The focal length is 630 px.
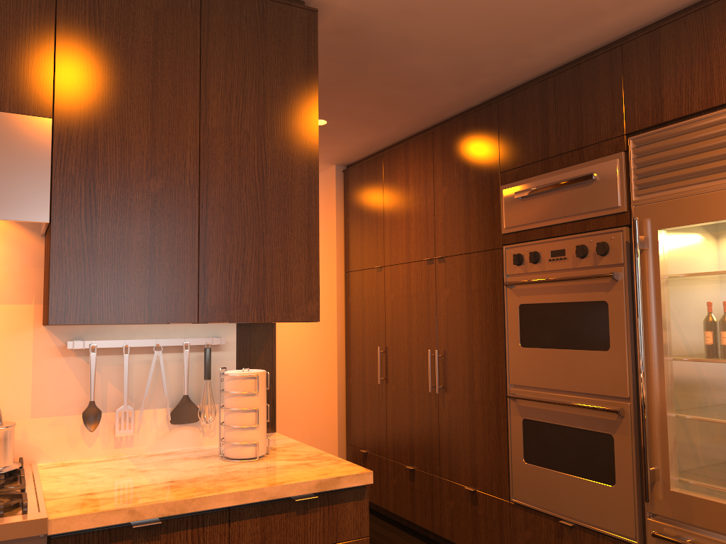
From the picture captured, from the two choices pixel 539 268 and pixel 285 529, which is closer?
pixel 285 529

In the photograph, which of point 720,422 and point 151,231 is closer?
point 151,231

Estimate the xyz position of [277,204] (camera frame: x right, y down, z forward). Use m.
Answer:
(-0.30, -0.24, 2.24)

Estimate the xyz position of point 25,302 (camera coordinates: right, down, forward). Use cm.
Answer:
(-112, 10, 209)

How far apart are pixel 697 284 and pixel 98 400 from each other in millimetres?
2221

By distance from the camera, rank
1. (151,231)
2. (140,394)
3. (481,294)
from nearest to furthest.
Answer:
(151,231)
(140,394)
(481,294)

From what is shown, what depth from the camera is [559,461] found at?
115 inches

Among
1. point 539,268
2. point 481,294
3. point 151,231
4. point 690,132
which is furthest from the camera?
point 481,294

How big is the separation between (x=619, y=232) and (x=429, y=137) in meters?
1.58

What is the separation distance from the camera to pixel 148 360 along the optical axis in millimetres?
2272

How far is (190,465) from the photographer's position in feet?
6.66

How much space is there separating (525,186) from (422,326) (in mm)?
1176

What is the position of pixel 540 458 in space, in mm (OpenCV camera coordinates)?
(853, 897, 3020)

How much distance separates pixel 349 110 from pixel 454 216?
87cm

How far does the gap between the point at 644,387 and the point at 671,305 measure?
1.11 feet

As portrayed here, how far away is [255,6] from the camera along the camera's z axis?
2250 millimetres

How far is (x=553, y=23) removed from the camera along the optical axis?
2600mm

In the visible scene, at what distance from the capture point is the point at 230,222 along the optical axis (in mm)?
2145

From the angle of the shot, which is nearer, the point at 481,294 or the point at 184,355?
the point at 184,355

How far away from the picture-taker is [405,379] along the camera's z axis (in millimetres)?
4077

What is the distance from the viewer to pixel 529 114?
10.4ft

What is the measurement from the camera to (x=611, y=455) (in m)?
2.67

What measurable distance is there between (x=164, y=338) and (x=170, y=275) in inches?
13.6
